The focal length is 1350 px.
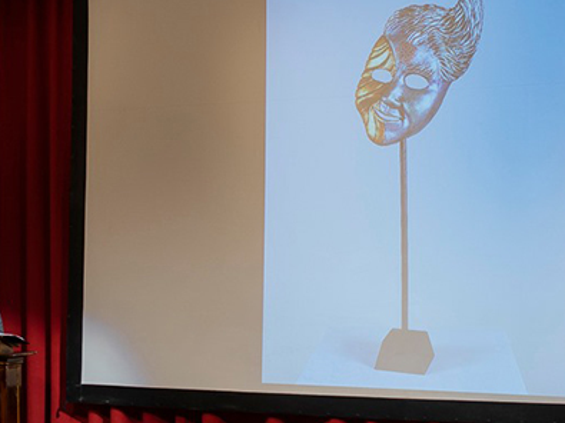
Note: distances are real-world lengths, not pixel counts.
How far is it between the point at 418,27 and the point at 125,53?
198cm

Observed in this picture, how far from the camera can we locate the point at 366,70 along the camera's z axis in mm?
7987

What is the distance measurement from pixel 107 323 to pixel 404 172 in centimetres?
220

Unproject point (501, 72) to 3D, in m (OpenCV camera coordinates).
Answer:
(1.22, -0.78, 7.66)

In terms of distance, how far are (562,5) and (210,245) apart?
252 centimetres

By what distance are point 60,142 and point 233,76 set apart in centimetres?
136

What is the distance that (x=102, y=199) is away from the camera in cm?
869

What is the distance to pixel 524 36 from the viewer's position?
25.0 ft

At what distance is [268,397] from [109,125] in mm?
2063

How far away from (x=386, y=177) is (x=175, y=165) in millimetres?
1414

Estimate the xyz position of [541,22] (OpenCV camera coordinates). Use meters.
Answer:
(1.42, -1.04, 7.59)

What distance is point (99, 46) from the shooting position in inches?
346

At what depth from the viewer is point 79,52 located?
8829 millimetres

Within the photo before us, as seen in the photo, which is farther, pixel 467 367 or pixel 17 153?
pixel 17 153

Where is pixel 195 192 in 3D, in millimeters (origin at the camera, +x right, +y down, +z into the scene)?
(-545, -121, 8422)

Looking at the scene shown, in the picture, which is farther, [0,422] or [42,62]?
[42,62]

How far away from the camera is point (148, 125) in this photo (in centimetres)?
859

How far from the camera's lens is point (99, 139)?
8715 mm

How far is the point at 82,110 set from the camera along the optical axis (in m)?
8.75

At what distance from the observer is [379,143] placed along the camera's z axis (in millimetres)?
7936
